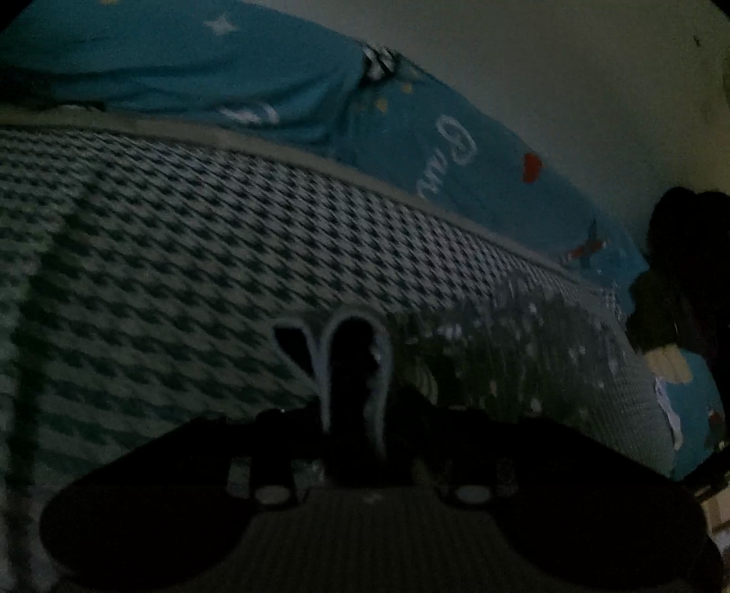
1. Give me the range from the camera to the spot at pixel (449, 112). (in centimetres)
I'd estimate 42.2 centimetres.
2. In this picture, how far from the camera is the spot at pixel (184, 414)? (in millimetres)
The depth is 179 millimetres.
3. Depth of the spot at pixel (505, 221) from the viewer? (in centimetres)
The camera is 57.1 centimetres from the spot at pixel (505, 221).
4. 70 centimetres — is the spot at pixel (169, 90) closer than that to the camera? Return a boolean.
true
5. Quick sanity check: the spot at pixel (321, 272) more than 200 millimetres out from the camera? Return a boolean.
true
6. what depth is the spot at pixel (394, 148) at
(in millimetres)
It's about 429 millimetres away.
